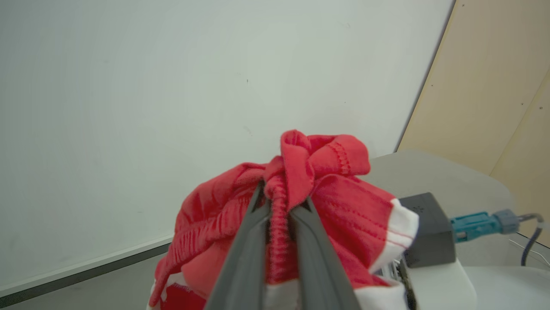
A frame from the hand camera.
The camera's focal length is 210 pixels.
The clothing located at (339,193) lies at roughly 4 in from the camera.
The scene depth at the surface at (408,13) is 40 in.
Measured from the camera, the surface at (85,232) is 21 in away.
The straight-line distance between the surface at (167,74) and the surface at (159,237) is 20 in.
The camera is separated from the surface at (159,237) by 27 in.
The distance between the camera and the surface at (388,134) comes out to 57 in.
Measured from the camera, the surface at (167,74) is 20 in away.
